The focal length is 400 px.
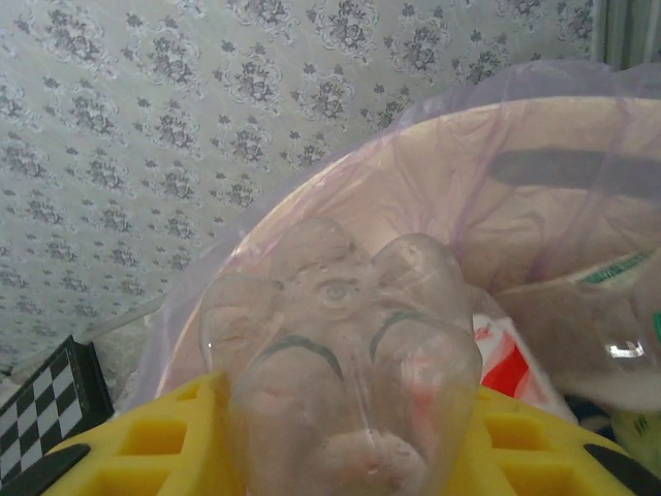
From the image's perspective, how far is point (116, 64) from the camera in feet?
1.324

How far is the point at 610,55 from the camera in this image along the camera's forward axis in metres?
0.454

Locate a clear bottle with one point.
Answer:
(341, 352)

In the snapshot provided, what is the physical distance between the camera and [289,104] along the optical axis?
46.7cm

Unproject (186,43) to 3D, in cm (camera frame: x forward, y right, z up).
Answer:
(39.8, -14.5, 20.4)

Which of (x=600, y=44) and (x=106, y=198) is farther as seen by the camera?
(x=106, y=198)

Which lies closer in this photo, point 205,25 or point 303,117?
point 205,25

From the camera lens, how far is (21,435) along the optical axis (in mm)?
631

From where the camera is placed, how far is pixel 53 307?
712 mm

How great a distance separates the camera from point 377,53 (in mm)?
433

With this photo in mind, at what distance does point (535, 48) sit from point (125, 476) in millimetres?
541

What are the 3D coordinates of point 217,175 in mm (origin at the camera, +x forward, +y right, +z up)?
(533, -152, 97)

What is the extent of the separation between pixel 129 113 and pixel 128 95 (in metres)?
0.021

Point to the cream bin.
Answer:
[496,135]

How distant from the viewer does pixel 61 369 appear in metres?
0.666

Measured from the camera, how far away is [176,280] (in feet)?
2.298

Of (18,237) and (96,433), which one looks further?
(18,237)

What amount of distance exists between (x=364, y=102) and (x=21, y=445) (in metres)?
0.718

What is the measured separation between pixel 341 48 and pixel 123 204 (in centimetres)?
35.5
